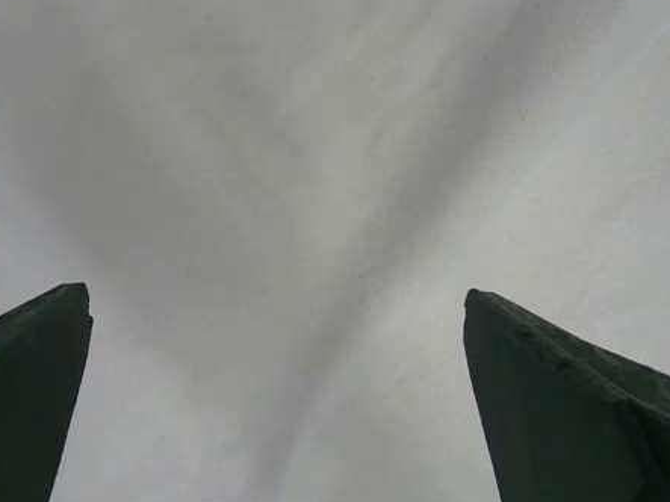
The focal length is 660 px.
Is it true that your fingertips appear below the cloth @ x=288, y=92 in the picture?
yes
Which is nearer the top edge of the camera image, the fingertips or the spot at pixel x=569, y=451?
the fingertips
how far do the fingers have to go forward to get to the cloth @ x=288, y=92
8.8 cm
